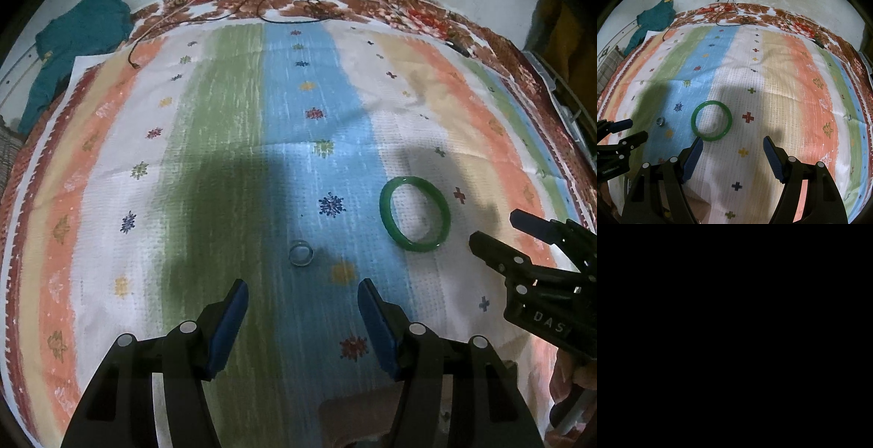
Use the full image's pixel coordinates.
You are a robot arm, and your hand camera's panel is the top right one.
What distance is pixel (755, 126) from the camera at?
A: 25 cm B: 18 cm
B
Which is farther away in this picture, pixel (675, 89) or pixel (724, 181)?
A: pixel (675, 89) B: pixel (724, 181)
A
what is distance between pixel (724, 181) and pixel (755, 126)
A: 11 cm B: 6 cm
A
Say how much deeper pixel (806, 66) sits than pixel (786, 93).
5 cm
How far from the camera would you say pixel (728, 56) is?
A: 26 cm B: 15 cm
A
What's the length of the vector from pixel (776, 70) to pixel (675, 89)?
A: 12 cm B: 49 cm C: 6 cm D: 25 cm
D
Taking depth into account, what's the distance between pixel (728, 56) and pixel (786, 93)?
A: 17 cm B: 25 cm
A
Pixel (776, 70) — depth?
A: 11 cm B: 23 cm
B
